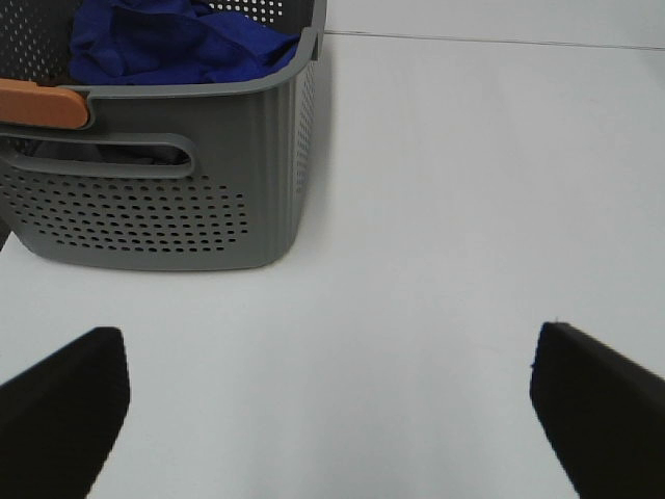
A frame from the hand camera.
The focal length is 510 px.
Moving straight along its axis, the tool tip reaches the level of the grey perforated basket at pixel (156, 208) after 241mm.
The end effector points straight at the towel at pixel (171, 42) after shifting 140mm left and 63mm up.
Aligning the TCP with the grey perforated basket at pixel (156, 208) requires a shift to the left.
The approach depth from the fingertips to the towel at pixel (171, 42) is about 404mm.
